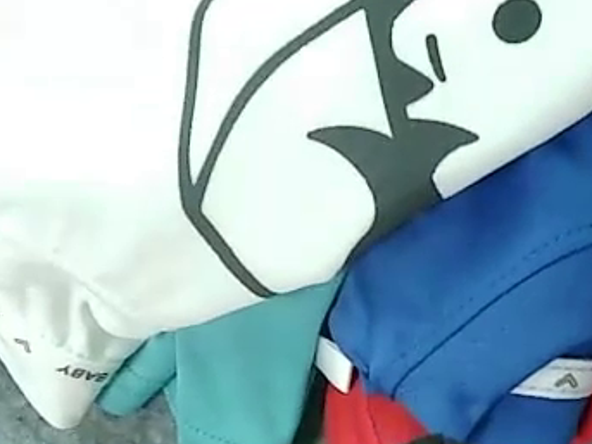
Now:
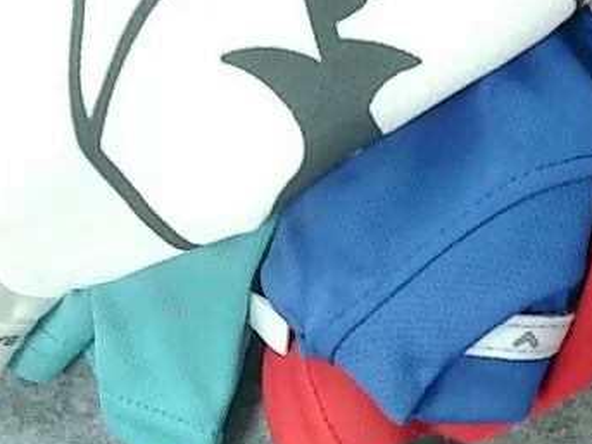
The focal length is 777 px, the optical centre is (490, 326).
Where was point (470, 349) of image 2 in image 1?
[516, 389]
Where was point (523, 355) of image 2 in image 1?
[564, 394]
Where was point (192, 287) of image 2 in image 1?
[267, 331]
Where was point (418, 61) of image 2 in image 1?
[475, 137]
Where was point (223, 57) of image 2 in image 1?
[309, 135]
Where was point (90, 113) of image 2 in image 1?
[195, 180]
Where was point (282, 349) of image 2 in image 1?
[344, 388]
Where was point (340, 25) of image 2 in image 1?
[410, 107]
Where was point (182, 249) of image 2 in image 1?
[262, 297]
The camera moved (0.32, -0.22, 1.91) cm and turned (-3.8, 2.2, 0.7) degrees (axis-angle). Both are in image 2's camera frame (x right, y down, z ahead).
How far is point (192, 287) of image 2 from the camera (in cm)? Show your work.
In image 1: (267, 331)
Lens distortion: small
Without the rotation = (267, 331) rotated by (3.8, -2.2, -0.7) degrees = (234, 282)
Parallax in x = 234 - 192 = 42 px
Pixels from centre = 234 - 490 = -256 px
Depth = (focal length * move right - pixels from centre * move ahead) / parallax = (777 * 0.32 - (-256) * 1.91) / 42 = (248.64 - (-488.96)) / 42 = 737.6 / 42 = 17.6 cm
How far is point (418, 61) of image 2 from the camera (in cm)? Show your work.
In image 1: (475, 137)
Lens distortion: small
Without the rotation = (475, 137) rotated by (3.8, -2.2, -0.7) degrees = (442, 81)
Parallax in x = 442 - 418 = 24 px
Pixels from centre = 442 - 490 = -48 px
Depth = (focal length * move right - pixels from centre * move ahead) / parallax = (777 * 0.32 - (-48) * 1.91) / 24 = (248.64 - (-91.68)) / 24 = 340.32 / 24 = 14.2 cm
